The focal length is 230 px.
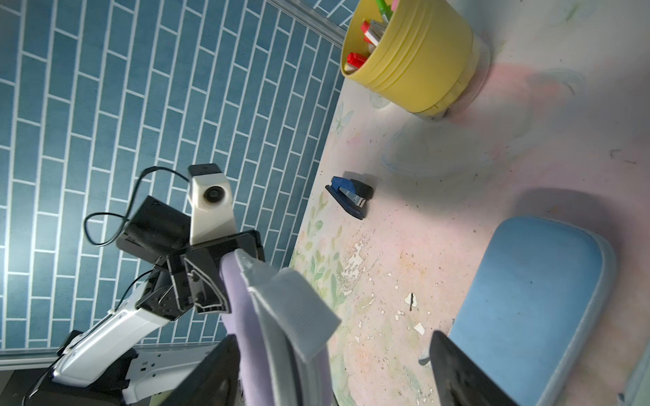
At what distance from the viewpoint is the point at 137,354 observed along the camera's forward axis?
16.48 inches

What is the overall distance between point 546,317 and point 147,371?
55.7 centimetres

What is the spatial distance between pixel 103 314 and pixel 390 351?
791 millimetres

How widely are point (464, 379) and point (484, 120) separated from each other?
308 mm

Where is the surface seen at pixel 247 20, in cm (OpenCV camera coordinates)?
(-20.2, -44.2, 61.7)

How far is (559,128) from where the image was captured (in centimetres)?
22.1

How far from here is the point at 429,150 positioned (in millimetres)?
353

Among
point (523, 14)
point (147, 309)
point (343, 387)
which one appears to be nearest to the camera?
point (523, 14)

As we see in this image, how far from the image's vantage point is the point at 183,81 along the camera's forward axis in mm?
595

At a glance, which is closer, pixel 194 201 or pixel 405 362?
pixel 194 201

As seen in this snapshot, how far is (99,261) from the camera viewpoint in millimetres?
617

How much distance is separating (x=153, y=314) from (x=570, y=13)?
60.2cm

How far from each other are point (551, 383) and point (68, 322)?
986 mm

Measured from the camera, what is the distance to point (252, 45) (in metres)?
0.636

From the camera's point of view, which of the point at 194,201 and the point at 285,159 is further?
the point at 285,159

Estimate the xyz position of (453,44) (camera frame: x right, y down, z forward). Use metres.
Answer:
(0.145, -0.166, 0.261)

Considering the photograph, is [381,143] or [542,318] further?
[381,143]

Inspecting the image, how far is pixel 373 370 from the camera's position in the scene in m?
0.358

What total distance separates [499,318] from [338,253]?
0.347 metres

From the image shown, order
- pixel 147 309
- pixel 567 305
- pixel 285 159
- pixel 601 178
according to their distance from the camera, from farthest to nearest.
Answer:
pixel 285 159
pixel 147 309
pixel 601 178
pixel 567 305

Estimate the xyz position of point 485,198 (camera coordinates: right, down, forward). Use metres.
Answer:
(0.188, -0.005, 0.267)

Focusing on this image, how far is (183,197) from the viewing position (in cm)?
65.9

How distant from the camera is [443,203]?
312 millimetres
